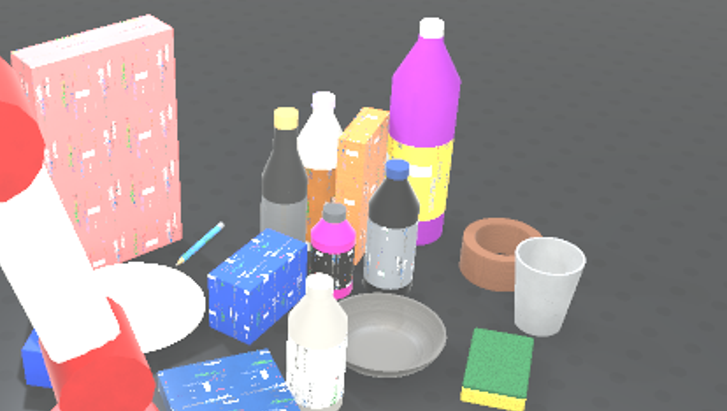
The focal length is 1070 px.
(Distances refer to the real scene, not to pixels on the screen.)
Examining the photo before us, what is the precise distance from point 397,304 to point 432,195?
0.638ft

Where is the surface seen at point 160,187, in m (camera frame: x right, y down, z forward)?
(-0.272, -0.026, 1.430)

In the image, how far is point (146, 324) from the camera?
4.350ft

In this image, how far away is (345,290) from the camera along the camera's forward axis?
140.2cm

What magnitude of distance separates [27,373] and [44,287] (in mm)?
289

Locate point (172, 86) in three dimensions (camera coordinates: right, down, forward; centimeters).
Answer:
(-24.4, -15.3, 137.1)

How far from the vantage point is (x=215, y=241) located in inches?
59.00

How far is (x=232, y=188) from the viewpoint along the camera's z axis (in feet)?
5.32

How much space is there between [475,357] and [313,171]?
0.33m

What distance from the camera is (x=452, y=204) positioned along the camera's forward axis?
161.8 cm

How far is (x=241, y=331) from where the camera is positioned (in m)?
1.31

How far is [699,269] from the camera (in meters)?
1.51

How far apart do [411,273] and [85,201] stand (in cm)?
43.3

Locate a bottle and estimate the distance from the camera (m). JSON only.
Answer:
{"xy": [316, 350], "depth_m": 1.157}

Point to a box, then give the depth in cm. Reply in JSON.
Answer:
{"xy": [360, 169], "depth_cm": 139.2}

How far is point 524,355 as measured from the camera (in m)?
1.29

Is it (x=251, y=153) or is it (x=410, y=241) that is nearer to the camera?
(x=410, y=241)
